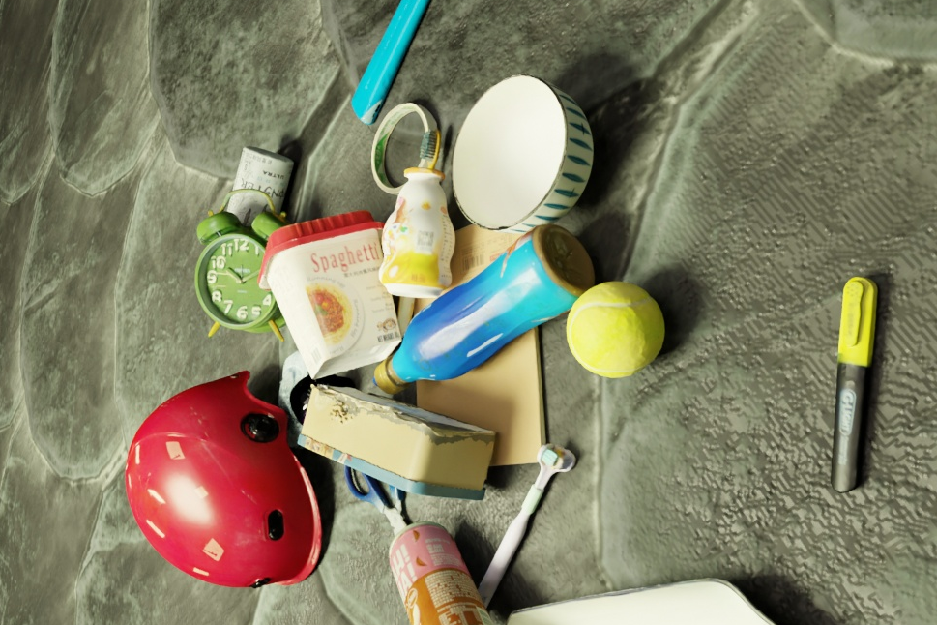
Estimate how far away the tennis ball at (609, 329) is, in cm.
60.5
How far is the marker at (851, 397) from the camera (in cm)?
50.7
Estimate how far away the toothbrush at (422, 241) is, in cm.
80.1
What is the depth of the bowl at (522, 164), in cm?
67.6
